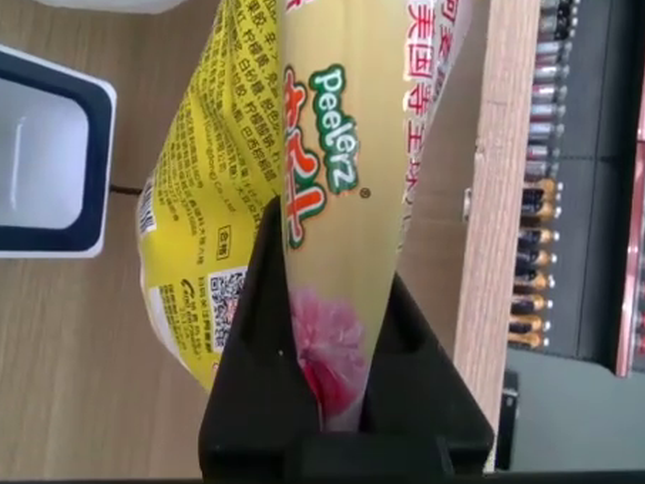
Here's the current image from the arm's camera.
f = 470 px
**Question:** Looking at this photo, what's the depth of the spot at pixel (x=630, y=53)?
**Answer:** 1984 mm

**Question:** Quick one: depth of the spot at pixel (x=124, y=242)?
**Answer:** 328 mm

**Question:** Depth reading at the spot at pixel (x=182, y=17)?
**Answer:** 353 mm

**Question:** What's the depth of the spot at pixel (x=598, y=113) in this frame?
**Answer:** 1999 mm

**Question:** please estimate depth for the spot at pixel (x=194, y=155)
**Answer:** 116 mm

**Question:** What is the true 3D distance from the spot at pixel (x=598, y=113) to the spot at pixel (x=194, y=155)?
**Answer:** 2256 mm

